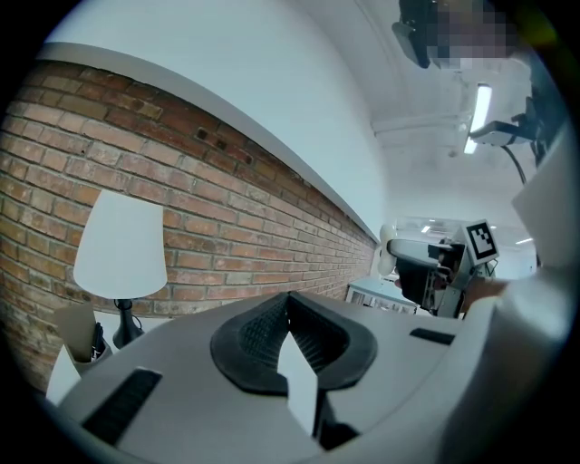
1. Taking point (179, 292) as the reference, how far behind it is point (294, 158) in depth?
1. 9.3 cm 2. 14.2 cm 3. 6.0 cm
2
2. From where the camera stands, is point (183, 130) or point (323, 304) closer?
1. point (323, 304) 2. point (183, 130)
1
3. Give me the direct distance from point (323, 304) to point (179, 292).
1. 233.2 cm 2. 81.9 cm 3. 48.5 cm 4. 138.2 cm
3
4. How far do you reckon point (183, 130) is from point (402, 140)?
1. 508.6 cm 2. 287.7 cm
2
5. In this picture, how far from the camera is point (195, 172)?
1. 57.4 cm 2. 35.5 cm
2
6. camera to point (402, 140) longer than camera to point (273, 120)?
1. Yes 2. No
1
7. How far are point (273, 120) and point (195, 172) from each other?
1. 107.9 cm 2. 45.6 cm 3. 70.1 cm 4. 29.6 cm
4
